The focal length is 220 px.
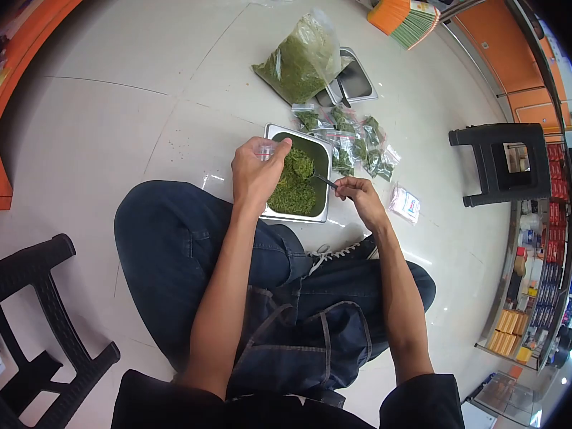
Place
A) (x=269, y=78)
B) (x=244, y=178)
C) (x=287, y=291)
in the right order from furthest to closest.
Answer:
1. (x=269, y=78)
2. (x=287, y=291)
3. (x=244, y=178)

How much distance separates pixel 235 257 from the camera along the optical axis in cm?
27.1

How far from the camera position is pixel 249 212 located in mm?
272

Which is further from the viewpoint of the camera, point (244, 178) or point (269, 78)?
point (269, 78)

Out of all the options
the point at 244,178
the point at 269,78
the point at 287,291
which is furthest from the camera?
the point at 269,78

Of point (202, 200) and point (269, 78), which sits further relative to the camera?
point (269, 78)

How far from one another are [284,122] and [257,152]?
212mm

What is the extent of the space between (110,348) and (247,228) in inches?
19.93

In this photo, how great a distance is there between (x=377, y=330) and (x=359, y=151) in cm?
41.8

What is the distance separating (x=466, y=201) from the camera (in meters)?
0.761

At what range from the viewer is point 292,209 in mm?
435

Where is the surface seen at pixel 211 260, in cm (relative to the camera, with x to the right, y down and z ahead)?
(-10.0, 6.2, 27.9)

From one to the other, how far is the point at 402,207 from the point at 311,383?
1.756 ft

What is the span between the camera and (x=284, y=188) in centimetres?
45.0

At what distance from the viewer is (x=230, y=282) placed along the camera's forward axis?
0.886 ft

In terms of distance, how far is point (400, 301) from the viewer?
0.322 m

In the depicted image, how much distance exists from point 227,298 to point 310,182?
30.9 cm

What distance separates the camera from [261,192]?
0.914 feet

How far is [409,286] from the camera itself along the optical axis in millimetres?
325

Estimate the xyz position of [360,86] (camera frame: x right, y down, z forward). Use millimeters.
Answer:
(205, -346, 496)

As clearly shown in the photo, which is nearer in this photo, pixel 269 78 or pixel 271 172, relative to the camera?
pixel 271 172

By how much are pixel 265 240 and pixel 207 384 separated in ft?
0.791

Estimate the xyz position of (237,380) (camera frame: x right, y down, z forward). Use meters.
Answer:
(-0.080, 0.288, 0.293)
